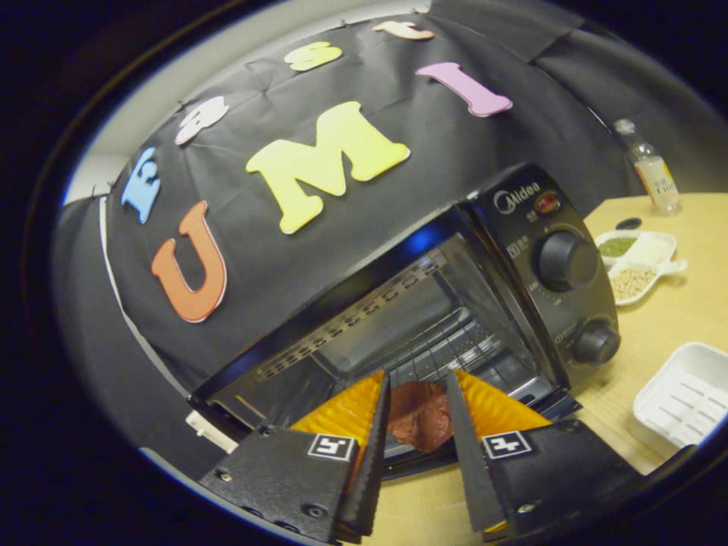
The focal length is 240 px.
Q1. What's the range from the camera to the surface at (336, 252)? (in m) Format: JSON
A1. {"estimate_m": 0.537}

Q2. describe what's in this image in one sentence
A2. A two-fingered gripper holds a reddish-brown lump in front of a black Midea toaster oven on a light wooden table, with colorful letters on a black cloth behind it.

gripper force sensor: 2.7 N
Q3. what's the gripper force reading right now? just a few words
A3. 2.7 N

Q4. Identify the one closer to the camera: the surface at (300, 163) or the open toaster oven @ (412, 303). Format: JSON
A4. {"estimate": "open toaster oven @ (412, 303)"}

Q5. How far does the food @ (418, 415) lie from the point of view of this shot? (in m) Format: JSON
A5. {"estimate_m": 0.147}

Q6. How much more remote from the camera is the surface at (483, 147) than the surface at (522, 319)? (in m) Format: JSON
A6. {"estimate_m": 0.367}

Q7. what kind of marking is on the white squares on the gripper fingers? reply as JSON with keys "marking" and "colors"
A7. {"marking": "square fiducial tag", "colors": ["black", "white"]}

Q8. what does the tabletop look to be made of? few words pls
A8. Light-colored wood

